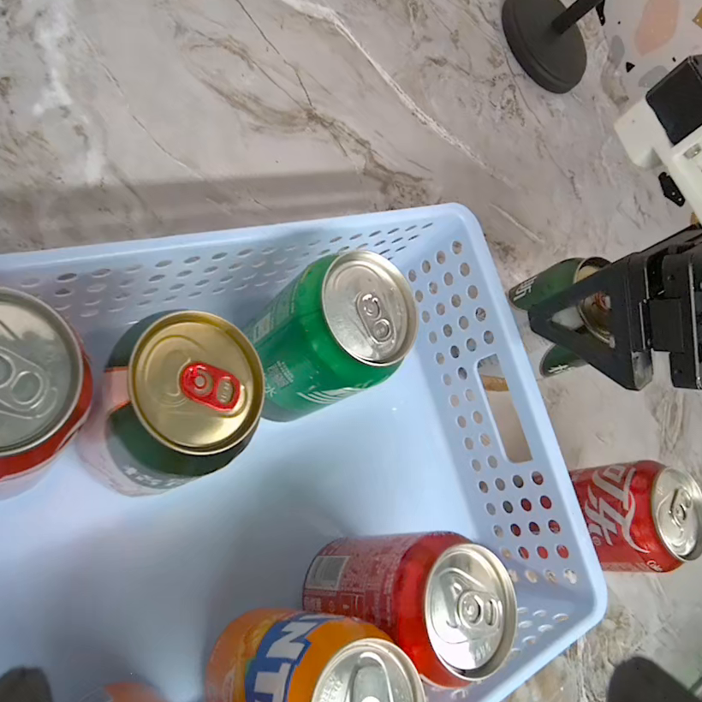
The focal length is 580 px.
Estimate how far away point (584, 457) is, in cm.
49.3
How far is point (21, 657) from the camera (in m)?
0.265
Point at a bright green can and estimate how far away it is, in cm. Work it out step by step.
Location: (336, 331)
Edges: (302, 272), (355, 392)
Size in the image = √((355 - 302)² + (392 - 272)²) = 131 px
Physical size ≈ 5.8 cm
Distance = focal length × physical size / size in the image = 580 × 5.8 / 131 = 25.7 cm
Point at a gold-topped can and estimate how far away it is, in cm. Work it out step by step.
Location: (176, 420)
Edges: (103, 381), (253, 433)
Size in the image = √((253 - 103)² + (433 - 381)²) = 159 px
Physical size ≈ 5.9 cm
Distance = focal length × physical size / size in the image = 580 × 5.9 / 159 = 21.5 cm
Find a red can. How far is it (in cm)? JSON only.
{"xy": [639, 499], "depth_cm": 34.8}
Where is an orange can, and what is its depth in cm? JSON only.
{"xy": [313, 688], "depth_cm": 21.6}
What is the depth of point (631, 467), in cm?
36.6
